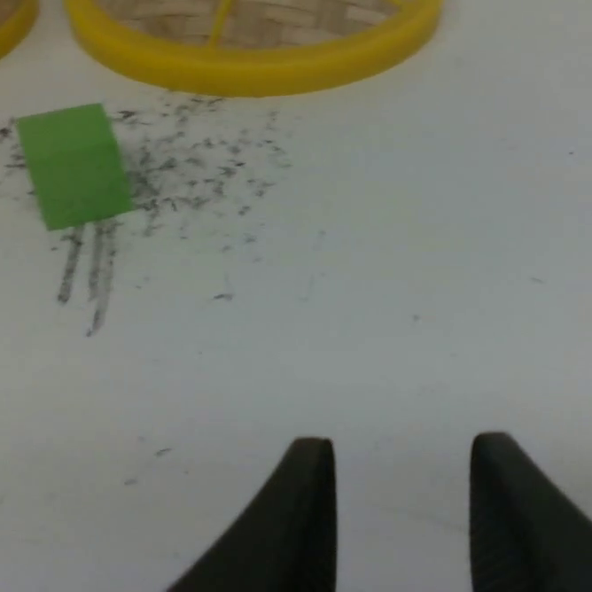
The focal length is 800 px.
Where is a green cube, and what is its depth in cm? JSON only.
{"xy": [69, 143], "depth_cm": 32.4}
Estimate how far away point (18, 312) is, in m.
0.302
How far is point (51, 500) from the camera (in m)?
0.245
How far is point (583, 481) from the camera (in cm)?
25.6
